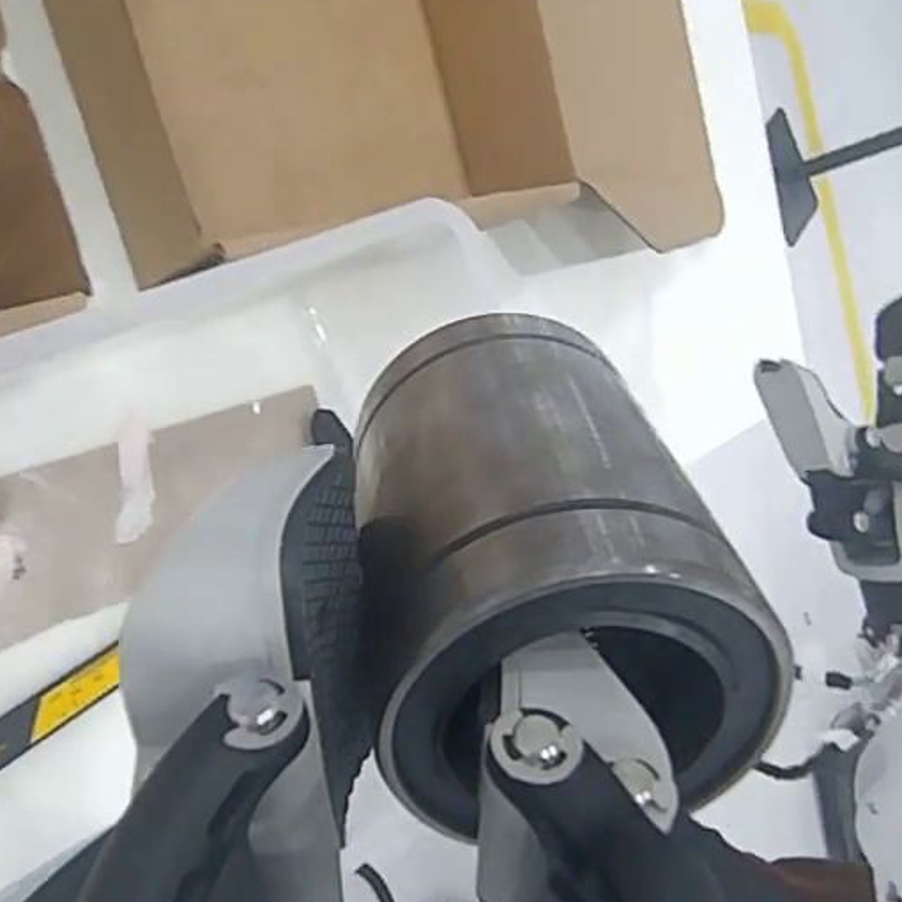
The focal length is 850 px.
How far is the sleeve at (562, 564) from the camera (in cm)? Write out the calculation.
Physical span ≈ 5.1 cm
Edges: (361, 593), (729, 541)
Span in the image = sqrt((729 - 361)^2 + (593 - 541)^2) = 372 px
Distance = focal length * physical span / span in the image = 850 * 5.1 / 372 = 11.7 cm
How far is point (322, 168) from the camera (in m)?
0.39
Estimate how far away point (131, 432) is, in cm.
33.1
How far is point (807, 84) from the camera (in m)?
2.47
